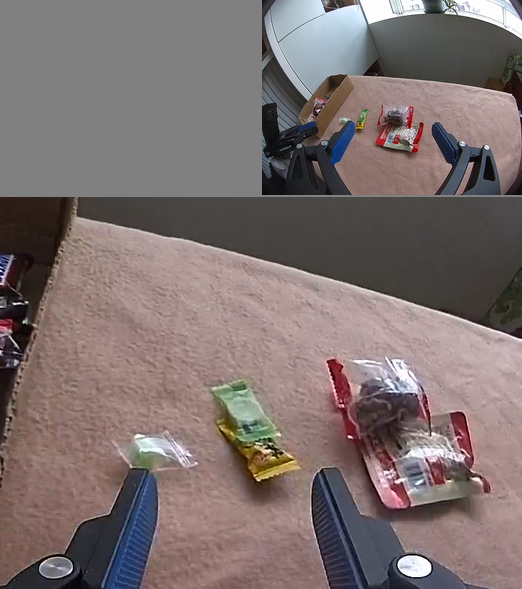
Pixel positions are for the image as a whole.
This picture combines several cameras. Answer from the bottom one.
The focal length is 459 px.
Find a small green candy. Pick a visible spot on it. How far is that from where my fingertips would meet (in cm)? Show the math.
Where the fingertips would meet: pixel (234, 481), depth ≈ 13.1 cm
Small green candy: pixel (151, 452), depth ≈ 22.0 cm
Ahead = object depth - fingertip depth = 22.0 - 13.1 = 8.9 cm
Right of the fingertips ≈ -4.1 cm
Down from the fingertips ≈ 1.0 cm
Straight-line distance = √(ahead² + right² + down²) = √(8.9² + (-4.1)² + 1.0²) = 9.8 cm
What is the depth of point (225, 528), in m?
0.21
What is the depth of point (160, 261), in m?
0.34
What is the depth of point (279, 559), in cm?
21.0
